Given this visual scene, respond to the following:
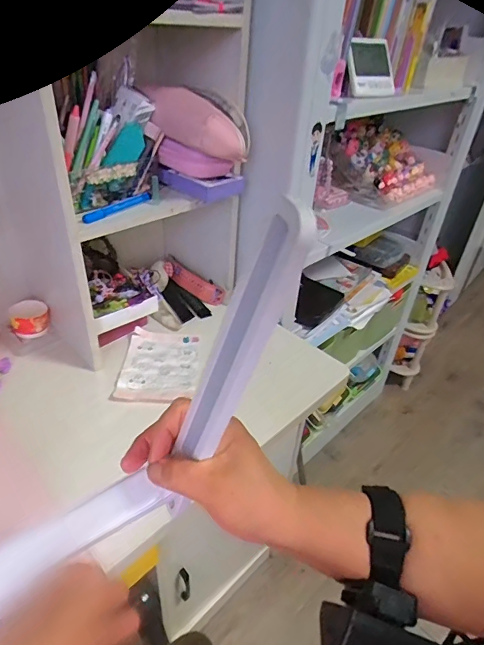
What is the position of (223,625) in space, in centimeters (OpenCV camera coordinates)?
(-4.7, 75.7, 105.8)

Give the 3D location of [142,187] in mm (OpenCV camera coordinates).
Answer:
(-157, -215, 673)

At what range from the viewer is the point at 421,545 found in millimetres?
274

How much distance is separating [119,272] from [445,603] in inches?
27.97

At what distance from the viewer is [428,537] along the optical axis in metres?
0.273

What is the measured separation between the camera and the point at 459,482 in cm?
156.1

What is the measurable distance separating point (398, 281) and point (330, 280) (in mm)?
315

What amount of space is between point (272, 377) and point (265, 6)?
608mm

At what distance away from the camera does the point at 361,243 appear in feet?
4.287

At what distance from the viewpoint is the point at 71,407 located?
669 millimetres

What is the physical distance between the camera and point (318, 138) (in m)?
0.698

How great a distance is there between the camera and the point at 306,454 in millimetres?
1372

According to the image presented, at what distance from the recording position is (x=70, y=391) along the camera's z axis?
0.683m

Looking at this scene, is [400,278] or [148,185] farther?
[400,278]

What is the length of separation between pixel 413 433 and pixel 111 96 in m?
1.477

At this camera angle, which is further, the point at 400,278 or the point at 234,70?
the point at 400,278

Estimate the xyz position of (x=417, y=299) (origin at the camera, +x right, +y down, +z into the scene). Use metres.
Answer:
(0.643, -0.083, 1.552)

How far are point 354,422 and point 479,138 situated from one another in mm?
1341

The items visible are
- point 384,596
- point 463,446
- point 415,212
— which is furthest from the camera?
point 463,446

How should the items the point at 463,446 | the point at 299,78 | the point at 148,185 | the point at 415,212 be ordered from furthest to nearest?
the point at 463,446, the point at 415,212, the point at 148,185, the point at 299,78

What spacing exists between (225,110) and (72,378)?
48.6cm

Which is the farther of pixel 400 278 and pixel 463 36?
pixel 400 278

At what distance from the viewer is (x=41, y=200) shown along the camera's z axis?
0.711m
